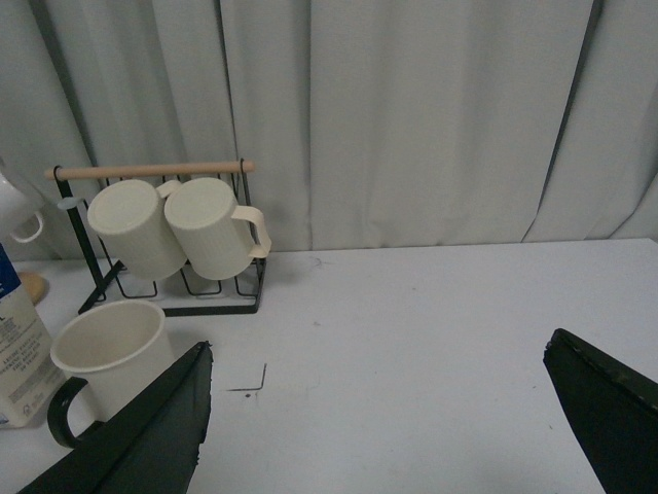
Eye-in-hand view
The cup located at (x=207, y=218) has a width of 3.3 inches.
By my estimate, the cup located at (x=207, y=218) is 16.5 inches from the camera.
